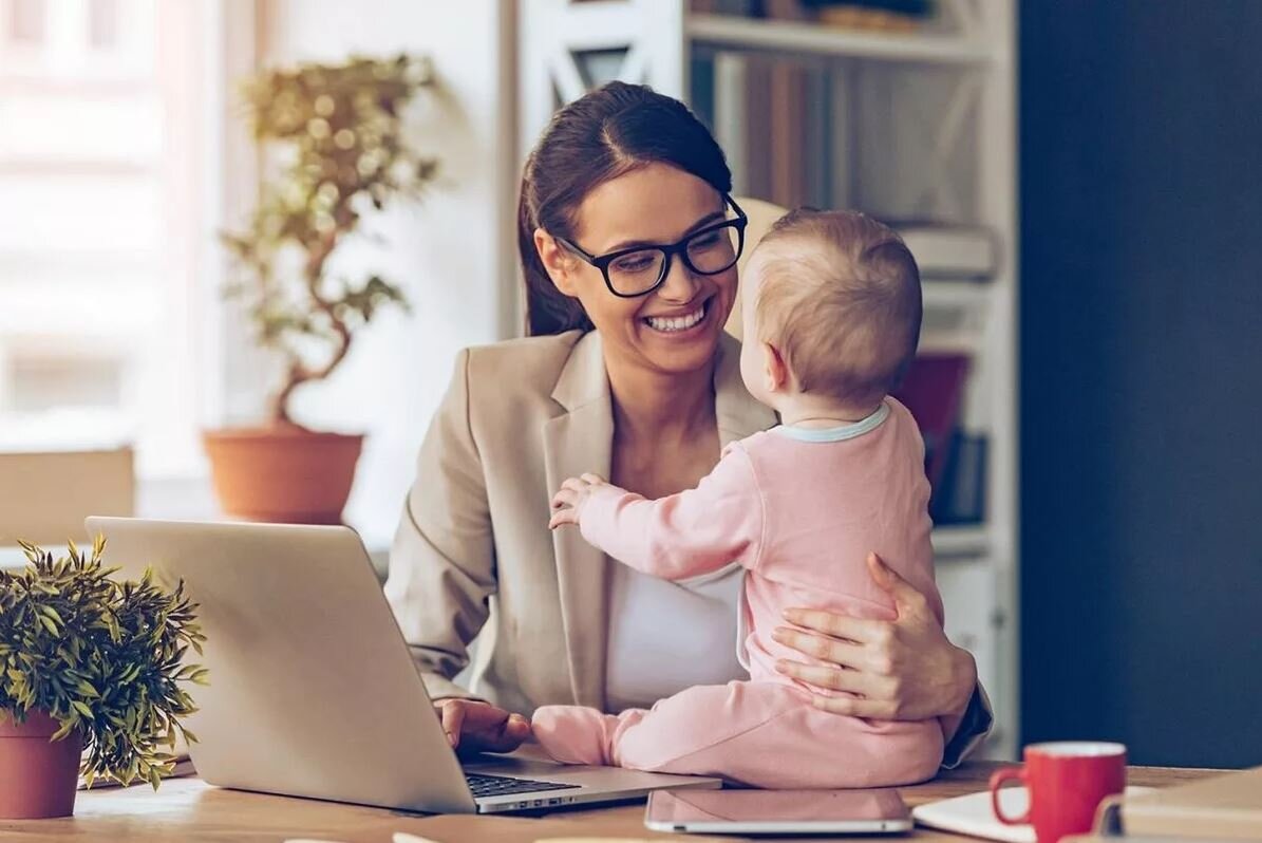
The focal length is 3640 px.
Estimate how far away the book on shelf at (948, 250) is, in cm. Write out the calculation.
Edge pixels: (899, 235), (998, 240)
True size ≈ 12.9 cm
Size in the image = √((998 - 899)² + (240 - 235)²) = 99 px
Depth = focal length × true size / size in the image = 3640 × 12.9 / 99 = 474.3 cm
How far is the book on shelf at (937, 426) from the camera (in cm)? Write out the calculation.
Edge pixels: (960, 351), (934, 498)
True size ≈ 19.6 cm
Size in the image = √((960 - 934)² + (498 - 351)²) = 149 px
Depth = focal length × true size / size in the image = 3640 × 19.6 / 149 = 478.8 cm
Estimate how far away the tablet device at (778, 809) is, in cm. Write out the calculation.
Edge pixels: (644, 813), (912, 813)
True size ≈ 19.3 cm
Size in the image = 912 - 644 = 268 px
Depth = focal length × true size / size in the image = 3640 × 19.3 / 268 = 262.1 cm
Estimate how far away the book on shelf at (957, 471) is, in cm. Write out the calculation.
Edge pixels: (962, 427), (957, 526)
True size ≈ 13.3 cm
Size in the image = √((962 - 957)² + (526 - 427)²) = 99 px
Depth = focal length × true size / size in the image = 3640 × 13.3 / 99 = 489.0 cm
